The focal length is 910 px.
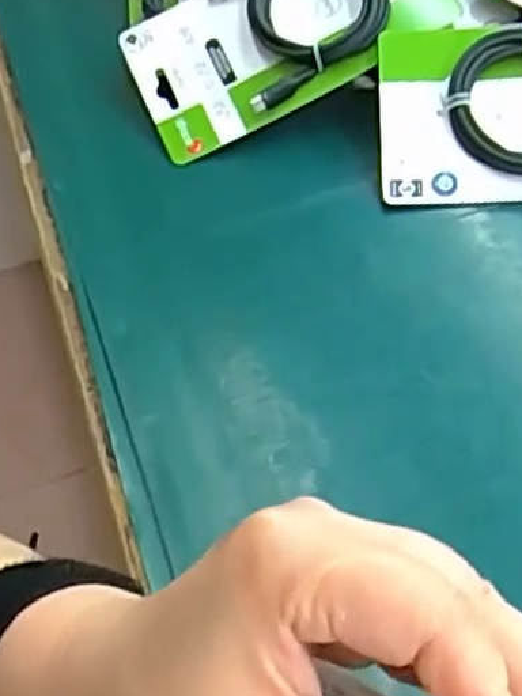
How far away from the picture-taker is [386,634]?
0.627 ft

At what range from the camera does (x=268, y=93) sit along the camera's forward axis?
0.505 metres

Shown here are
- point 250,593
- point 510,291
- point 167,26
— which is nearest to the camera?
point 250,593

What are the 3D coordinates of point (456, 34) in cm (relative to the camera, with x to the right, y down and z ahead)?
(10.6, -17.0, 49.4)

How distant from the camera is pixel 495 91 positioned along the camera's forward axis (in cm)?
48.0

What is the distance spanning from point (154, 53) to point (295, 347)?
0.714 ft

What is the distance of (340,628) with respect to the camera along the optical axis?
0.632 ft

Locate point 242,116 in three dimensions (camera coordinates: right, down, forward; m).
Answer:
(-0.009, -0.128, 0.515)

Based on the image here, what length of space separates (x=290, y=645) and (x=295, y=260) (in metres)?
0.289

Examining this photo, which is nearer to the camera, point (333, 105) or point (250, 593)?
point (250, 593)

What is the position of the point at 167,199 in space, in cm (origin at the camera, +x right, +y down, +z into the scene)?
(-5.0, -8.1, 50.9)

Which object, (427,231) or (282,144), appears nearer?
(427,231)

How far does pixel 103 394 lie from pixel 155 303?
56 millimetres

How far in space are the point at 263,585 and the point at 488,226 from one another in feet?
1.015

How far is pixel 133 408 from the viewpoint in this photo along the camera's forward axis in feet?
1.363

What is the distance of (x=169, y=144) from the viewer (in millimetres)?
519

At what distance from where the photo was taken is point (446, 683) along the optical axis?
7.43 inches

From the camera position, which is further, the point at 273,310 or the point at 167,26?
the point at 167,26

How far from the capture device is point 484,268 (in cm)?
44.4

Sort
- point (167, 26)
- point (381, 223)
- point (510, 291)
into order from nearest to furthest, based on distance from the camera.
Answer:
point (510, 291)
point (381, 223)
point (167, 26)

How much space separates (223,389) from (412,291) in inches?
4.14

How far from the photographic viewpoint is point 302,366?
42.2 cm

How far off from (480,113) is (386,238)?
0.287ft
